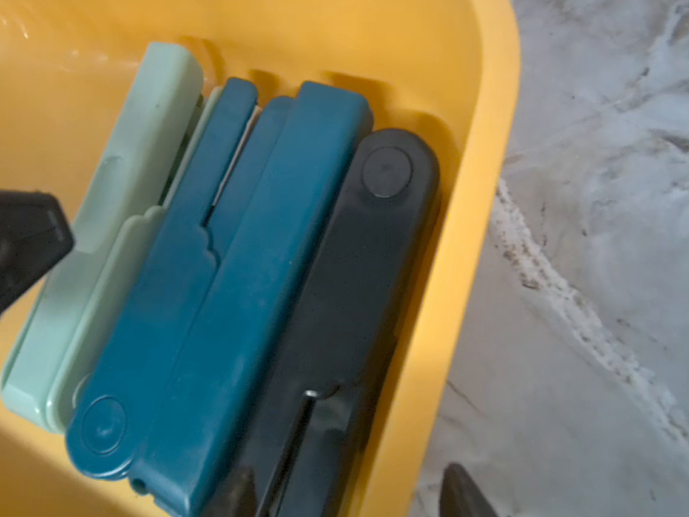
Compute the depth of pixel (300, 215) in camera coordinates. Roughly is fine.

About 13 centimetres

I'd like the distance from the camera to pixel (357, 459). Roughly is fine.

About 11 centimetres

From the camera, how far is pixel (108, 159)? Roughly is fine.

About 15 centimetres

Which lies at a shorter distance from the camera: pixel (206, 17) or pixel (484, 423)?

Pixel (484, 423)

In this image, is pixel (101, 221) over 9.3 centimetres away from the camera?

Yep

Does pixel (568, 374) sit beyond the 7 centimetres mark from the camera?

Yep

